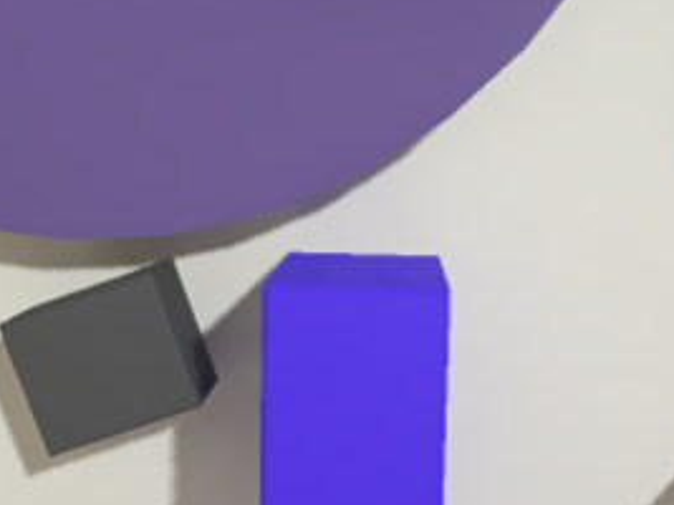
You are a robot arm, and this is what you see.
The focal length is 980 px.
In this picture, how far from the camera is the block at <352, 453>? Answer in a sentence. Answer: I'd say 17.3cm.
i need the depth for pixel <367, 92>
Tell me briefly. Answer: Maybe 19.7cm.
Give the depth of pixel <551, 160> relative to the camera. Tell me briefly. Answer: 21.0cm or so.
Estimate depth: pixel <498, 13>. Tell me briefly. Answer: Maybe 19.2cm.
Looking at this photo, what's the depth of pixel <644, 463>? Tell me briefly. Answer: About 21.8cm.
Estimate the distance between the camera and pixel <526, 478>. Tell me briefly. Answer: Maybe 22.0cm.
